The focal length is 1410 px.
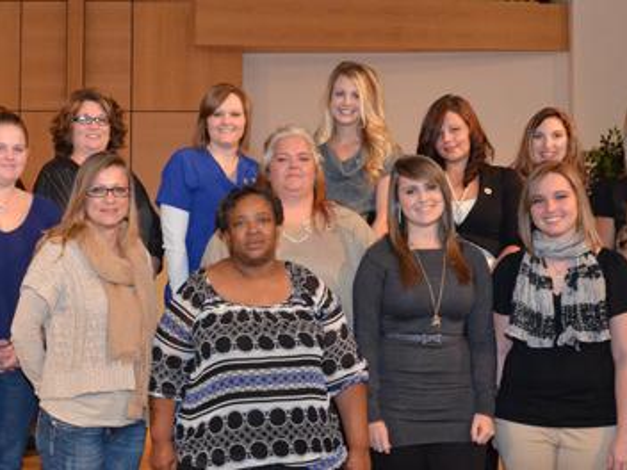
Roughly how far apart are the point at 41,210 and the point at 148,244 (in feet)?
2.13

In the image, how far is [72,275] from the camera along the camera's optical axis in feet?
12.5

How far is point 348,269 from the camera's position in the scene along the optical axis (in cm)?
408

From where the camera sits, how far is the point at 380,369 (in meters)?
3.79

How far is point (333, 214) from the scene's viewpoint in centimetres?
417

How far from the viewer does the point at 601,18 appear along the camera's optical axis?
37.6 feet

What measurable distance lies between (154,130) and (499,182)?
654cm

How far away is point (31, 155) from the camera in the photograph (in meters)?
10.8

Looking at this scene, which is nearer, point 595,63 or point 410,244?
point 410,244

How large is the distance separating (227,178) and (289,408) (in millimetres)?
1139

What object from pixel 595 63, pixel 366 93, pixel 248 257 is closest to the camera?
pixel 248 257

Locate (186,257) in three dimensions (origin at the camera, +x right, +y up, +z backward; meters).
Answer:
(-0.40, -0.07, -4.42)

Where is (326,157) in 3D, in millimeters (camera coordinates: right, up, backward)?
(43, 256, -4691)

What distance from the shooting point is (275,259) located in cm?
372

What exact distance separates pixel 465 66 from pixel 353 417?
8.17 m

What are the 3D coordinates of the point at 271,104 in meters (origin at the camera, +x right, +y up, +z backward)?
(-0.34, 1.07, -11.55)

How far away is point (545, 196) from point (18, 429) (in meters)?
1.62

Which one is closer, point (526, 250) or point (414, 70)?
point (526, 250)

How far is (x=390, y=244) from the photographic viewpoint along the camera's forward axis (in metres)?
3.84

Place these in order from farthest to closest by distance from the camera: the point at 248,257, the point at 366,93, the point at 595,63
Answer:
1. the point at 595,63
2. the point at 366,93
3. the point at 248,257

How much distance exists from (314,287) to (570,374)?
0.72 metres

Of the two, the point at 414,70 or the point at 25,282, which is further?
the point at 414,70

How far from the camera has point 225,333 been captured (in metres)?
3.52
